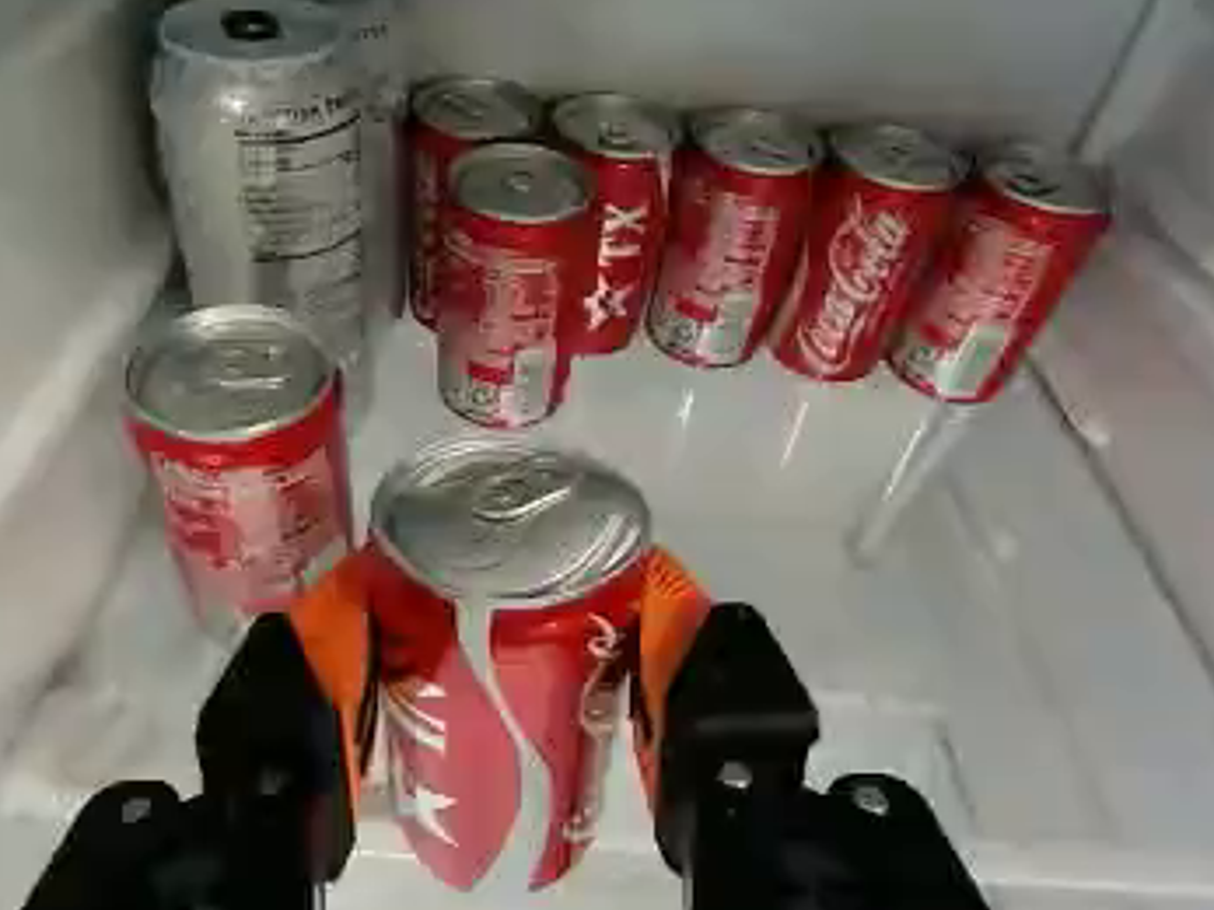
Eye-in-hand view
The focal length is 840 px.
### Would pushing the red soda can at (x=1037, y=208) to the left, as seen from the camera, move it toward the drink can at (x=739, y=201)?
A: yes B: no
A

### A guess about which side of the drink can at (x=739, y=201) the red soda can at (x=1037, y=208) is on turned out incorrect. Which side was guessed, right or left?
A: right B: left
B

